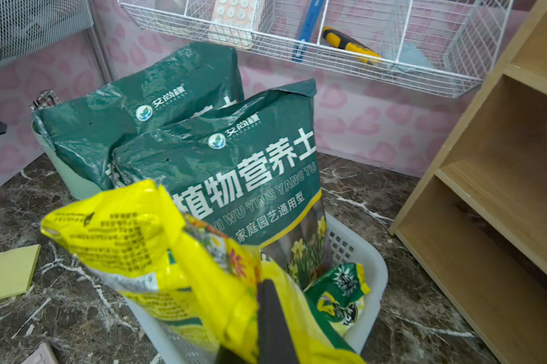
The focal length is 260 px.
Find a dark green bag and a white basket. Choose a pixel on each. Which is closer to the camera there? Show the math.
Dark green bag: at (192, 83), depth ≈ 32.0 cm
White basket: at (182, 362), depth ≈ 27.1 cm
Comparison: 27.1 < 32.0
Closer: white basket
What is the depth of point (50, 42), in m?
0.528
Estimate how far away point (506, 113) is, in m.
0.354
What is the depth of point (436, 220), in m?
0.503
